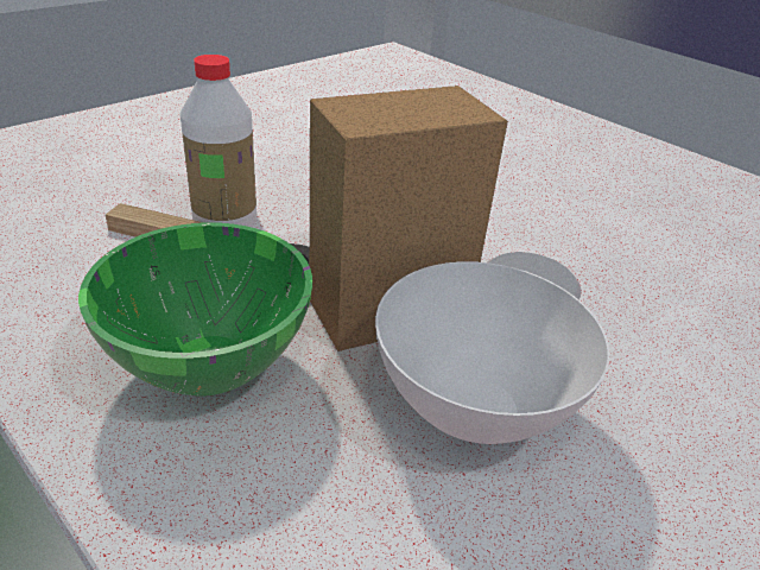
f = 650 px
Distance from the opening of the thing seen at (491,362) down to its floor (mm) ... 74
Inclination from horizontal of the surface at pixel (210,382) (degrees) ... 63
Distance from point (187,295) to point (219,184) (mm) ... 142
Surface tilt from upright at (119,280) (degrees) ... 18
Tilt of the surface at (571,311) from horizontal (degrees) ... 78
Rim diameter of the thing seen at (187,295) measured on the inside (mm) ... 142
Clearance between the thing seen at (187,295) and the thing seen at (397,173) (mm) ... 20
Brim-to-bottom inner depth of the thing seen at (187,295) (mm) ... 75
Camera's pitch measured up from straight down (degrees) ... 54
